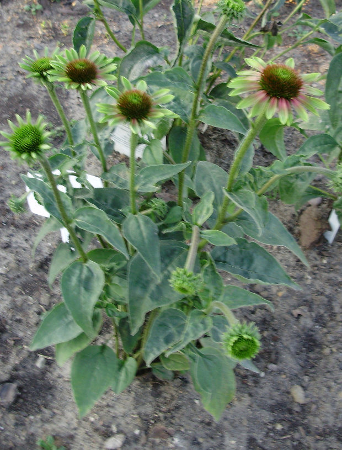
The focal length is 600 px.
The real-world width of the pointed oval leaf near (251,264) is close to 4 cm.
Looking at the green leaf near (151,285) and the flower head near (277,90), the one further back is the green leaf.
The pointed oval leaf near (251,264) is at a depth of 65 cm.
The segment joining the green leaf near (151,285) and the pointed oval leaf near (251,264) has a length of 11 cm.
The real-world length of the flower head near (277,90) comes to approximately 9 cm.
